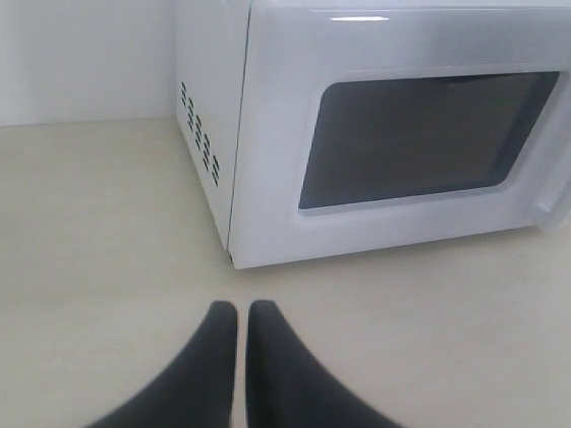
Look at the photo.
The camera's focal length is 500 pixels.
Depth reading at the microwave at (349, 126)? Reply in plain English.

Along the camera's viewing axis, the microwave at (349, 126) is 0.391 m out.

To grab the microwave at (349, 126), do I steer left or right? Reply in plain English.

From the hand's current position, the microwave at (349, 126) is to the right.

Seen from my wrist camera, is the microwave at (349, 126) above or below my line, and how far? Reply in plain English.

For the arm to point straight at the microwave at (349, 126), its up/down shift in the gripper's own frame is 0.004 m up.

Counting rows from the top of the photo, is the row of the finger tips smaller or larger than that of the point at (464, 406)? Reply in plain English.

The row number is smaller for the finger tips.

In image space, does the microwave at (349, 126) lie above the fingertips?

Yes.

